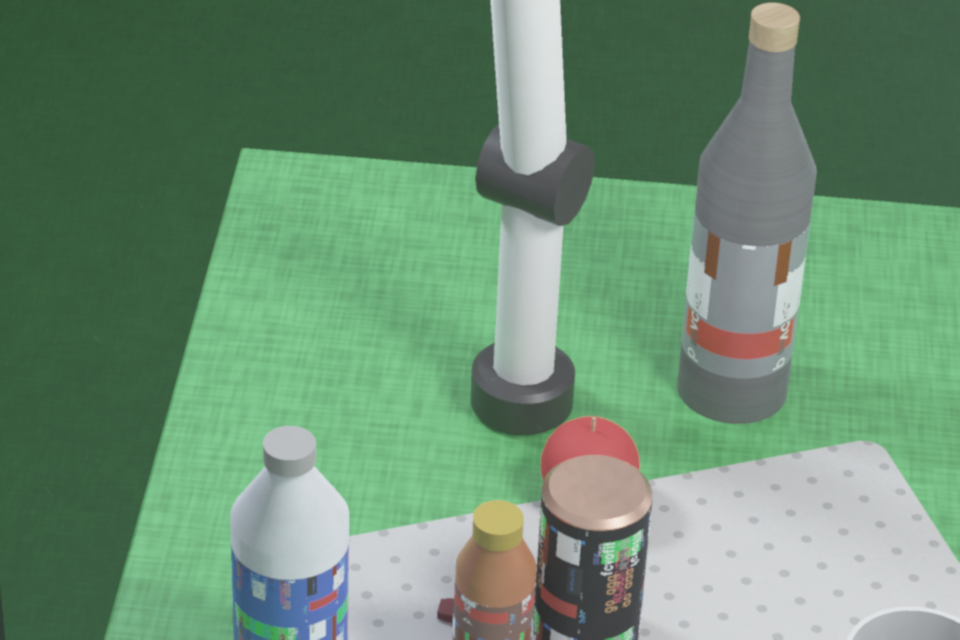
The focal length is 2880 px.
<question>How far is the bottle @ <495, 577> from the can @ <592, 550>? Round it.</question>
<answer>It's about 6 cm.</answer>
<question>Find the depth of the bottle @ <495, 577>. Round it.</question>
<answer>It's roughly 168 cm from the lens.</answer>
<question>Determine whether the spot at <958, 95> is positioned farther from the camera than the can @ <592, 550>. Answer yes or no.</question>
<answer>yes</answer>
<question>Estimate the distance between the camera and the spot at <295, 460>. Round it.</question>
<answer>Close to 162 cm.</answer>
